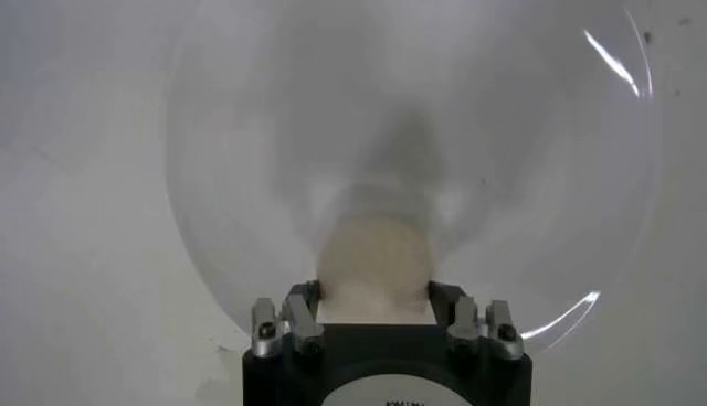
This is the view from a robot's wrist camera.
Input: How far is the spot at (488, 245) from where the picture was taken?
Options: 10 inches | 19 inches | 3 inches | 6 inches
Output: 10 inches
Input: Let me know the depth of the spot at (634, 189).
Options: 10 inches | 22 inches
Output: 10 inches
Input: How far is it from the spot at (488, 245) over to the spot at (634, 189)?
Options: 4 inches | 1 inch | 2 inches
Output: 4 inches
